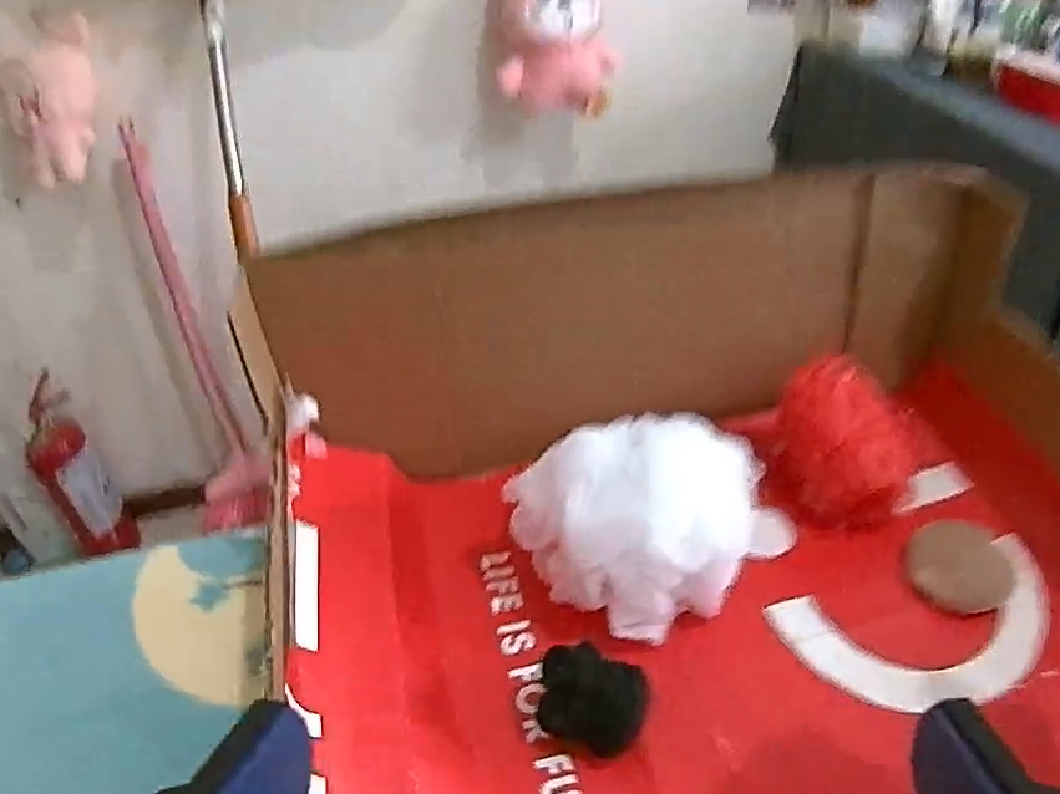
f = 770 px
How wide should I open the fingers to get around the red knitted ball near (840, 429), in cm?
Looks like 6.2 cm.
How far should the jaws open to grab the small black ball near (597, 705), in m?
Probably around 0.038 m.
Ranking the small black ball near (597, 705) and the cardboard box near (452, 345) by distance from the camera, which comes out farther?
The cardboard box is farther.
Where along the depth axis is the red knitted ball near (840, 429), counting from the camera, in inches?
Looks like 13.1 in.
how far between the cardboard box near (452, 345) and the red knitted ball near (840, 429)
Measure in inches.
It comes to 6.9 in.
